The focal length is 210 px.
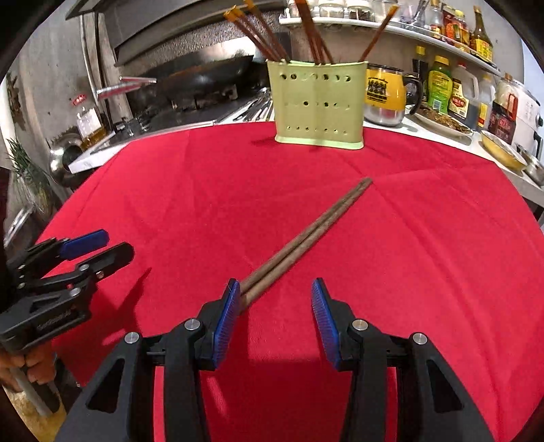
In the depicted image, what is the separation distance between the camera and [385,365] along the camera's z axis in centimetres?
5.3

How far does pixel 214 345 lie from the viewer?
70mm

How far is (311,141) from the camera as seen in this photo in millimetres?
288

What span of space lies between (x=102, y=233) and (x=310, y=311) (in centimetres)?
20.2

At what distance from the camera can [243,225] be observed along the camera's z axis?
0.191 m

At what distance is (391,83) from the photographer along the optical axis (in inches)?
11.06

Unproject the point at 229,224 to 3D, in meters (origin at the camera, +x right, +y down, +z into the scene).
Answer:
(-0.042, -0.007, 0.193)

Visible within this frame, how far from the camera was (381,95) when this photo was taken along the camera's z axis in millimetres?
307

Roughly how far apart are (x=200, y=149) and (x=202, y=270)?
0.253 meters

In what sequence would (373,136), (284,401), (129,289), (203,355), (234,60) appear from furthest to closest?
1. (234,60)
2. (373,136)
3. (129,289)
4. (284,401)
5. (203,355)

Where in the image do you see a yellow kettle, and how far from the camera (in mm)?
[386,95], 301 mm

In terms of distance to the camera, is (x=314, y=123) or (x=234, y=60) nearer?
(x=314, y=123)

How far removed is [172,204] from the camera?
0.747 feet

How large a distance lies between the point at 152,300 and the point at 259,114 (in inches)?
17.81

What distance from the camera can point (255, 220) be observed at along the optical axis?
194 millimetres

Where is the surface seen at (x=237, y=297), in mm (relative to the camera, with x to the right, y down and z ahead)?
(-21, 36, 112)

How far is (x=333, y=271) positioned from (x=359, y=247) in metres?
0.033

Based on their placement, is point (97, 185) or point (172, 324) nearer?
point (172, 324)
